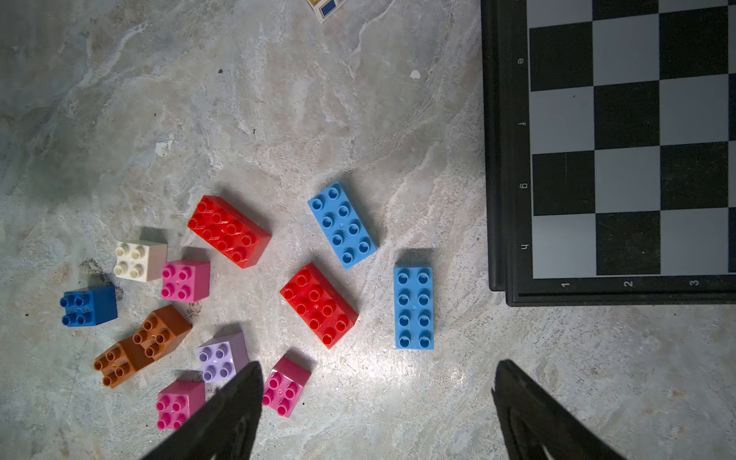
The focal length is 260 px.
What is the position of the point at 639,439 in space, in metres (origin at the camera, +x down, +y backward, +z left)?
(0.164, -0.213, -0.218)

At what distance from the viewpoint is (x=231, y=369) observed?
0.749 ft

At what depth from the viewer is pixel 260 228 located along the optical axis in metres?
0.235

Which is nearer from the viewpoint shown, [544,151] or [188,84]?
[544,151]

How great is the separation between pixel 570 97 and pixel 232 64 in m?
0.271

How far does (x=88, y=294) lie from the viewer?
23.7cm

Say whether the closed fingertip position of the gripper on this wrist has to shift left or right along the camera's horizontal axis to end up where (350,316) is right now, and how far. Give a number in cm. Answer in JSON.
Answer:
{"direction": "left", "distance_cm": 2.1}

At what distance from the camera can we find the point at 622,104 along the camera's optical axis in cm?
16.8

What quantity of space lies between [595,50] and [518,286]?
15.3 cm

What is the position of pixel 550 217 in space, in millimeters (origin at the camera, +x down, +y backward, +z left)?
(-6, -174, -118)

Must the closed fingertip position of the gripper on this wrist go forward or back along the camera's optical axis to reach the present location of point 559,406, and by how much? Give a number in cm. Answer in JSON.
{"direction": "back", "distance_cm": 2.3}

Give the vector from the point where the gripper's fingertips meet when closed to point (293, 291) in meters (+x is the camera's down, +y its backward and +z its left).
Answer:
(-0.001, -0.119, 0.068)

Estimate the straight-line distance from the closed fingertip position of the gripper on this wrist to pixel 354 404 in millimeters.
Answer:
176

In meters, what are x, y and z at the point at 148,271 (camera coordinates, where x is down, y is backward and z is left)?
(0.038, -0.233, 0.205)

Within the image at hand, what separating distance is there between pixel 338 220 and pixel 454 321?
128 millimetres

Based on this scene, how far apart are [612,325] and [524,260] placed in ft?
0.365

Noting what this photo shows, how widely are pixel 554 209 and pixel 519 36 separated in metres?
0.110

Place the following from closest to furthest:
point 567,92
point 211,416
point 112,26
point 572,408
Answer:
point 211,416 → point 567,92 → point 572,408 → point 112,26

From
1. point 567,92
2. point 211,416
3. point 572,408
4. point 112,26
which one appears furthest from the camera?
point 112,26

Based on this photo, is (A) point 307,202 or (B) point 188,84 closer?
(A) point 307,202

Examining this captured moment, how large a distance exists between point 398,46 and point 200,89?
18.2cm

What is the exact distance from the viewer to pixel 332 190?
0.685 feet

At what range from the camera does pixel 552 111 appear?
17.2cm

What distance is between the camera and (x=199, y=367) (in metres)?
0.252

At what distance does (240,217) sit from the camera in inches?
9.02

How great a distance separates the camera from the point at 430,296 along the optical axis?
205 mm

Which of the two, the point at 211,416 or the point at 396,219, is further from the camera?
the point at 396,219
